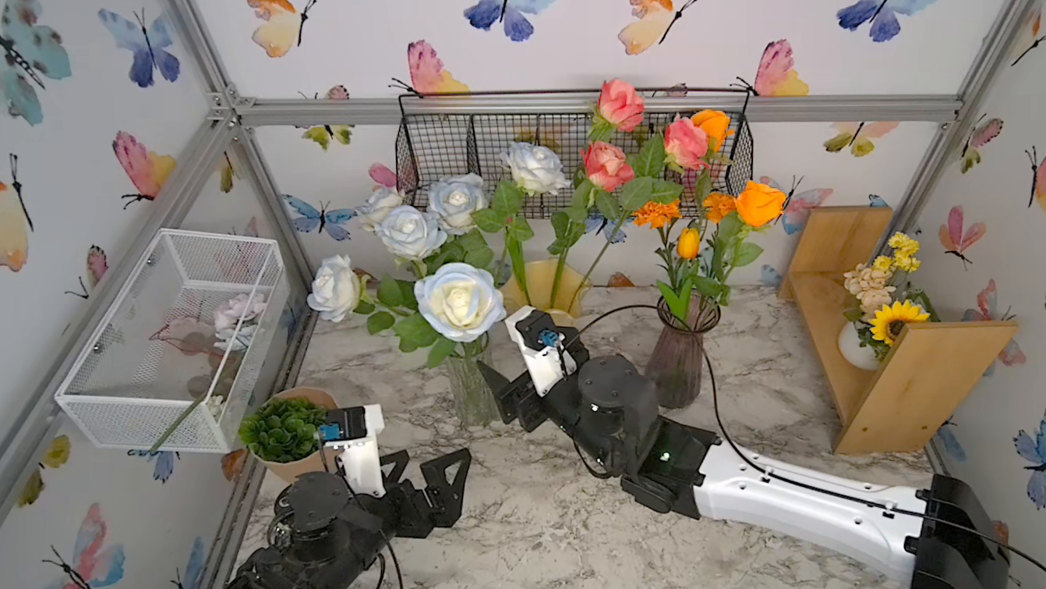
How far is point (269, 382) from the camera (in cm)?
113.9
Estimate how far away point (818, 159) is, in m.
1.04
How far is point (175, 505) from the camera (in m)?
0.72
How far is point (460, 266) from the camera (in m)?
0.61
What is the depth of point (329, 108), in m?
0.95
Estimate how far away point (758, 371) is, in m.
1.10
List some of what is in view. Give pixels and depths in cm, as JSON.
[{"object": "pink rose", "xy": [685, 140], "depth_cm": 78.1}, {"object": "white blue rose", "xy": [337, 292], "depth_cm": 71.8}, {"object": "pink rose tall stem", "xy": [620, 102], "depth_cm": 81.0}, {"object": "orange marigold flower", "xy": [655, 215], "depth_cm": 84.8}, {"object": "pink rose", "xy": [608, 165], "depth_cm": 81.6}, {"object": "orange yellow tulip", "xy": [690, 243], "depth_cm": 86.1}]
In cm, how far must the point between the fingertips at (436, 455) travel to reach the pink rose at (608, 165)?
45.1
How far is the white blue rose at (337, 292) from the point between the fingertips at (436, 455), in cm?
23.5
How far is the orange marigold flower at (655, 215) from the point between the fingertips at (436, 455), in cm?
45.3
